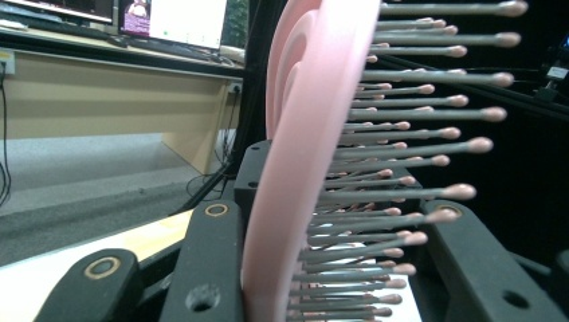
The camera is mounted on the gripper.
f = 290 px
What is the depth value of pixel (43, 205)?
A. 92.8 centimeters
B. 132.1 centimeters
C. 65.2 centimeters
B

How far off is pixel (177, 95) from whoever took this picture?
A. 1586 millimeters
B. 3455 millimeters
A

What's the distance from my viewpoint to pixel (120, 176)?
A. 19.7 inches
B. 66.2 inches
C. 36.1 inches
B

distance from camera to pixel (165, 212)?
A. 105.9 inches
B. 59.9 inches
B

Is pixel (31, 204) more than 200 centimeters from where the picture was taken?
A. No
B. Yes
A

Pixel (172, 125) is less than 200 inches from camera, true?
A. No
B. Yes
B

